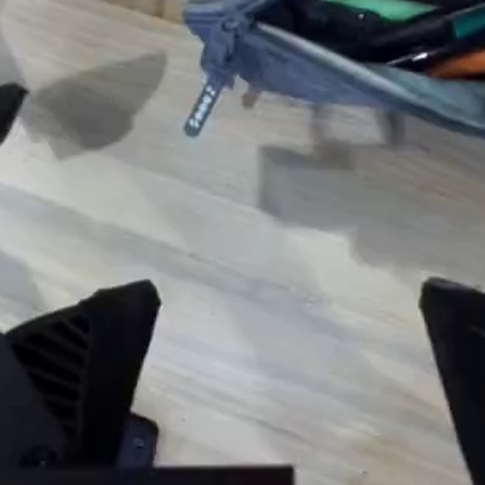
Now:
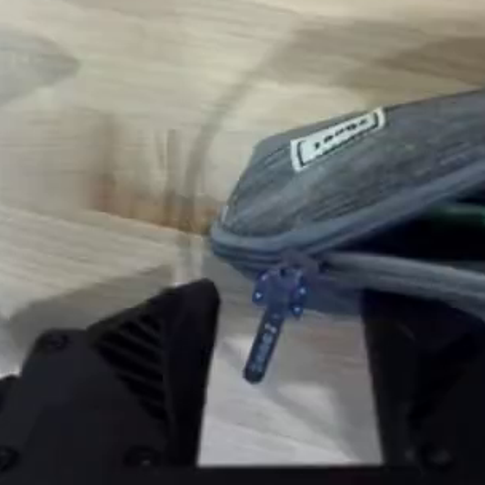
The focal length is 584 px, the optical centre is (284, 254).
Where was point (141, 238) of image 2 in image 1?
[138, 27]
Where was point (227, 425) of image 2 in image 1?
[204, 191]
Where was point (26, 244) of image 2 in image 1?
[49, 30]
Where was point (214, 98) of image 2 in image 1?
out of view
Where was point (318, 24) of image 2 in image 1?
out of view
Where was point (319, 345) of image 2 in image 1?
[278, 127]
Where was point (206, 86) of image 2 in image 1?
out of view
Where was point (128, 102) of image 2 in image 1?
out of view
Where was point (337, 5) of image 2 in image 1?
out of view
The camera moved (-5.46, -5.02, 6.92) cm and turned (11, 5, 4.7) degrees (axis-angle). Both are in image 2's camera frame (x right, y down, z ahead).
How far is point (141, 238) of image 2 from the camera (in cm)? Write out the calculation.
In image 1: (138, 27)
Lens distortion: small
With the camera's turn undone = (138, 27) rotated by (-11, -5, -4.7) degrees = (78, 158)
Shift in y = 158 - 238 = -80 px
Pixels from centre = 158 - 254 = -96 px
Depth = (focal length * move down - pixels from centre * move ahead) / shift = (584 * (-5.02) - (-96) * 6.92) / (-80) = (-2931.68 - (-664.32)) / (-80) = -2267.36 / (-80) = 28.3 cm
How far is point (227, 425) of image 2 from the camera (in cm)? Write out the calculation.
In image 1: (204, 191)
Lens distortion: small
With the camera's turn undone = (204, 191) rotated by (-11, -5, -4.7) degrees = (151, 312)
Shift in y = 312 - 425 = -113 px
Pixels from centre = 312 - 254 = 58 px
Depth = (focal length * move down - pixels from centre * move ahead) / shift = (584 * (-5.02) - 58 * 6.92) / (-113) = (-2931.68 - 401.36) / (-113) = -3333.04 / (-113) = 29.5 cm
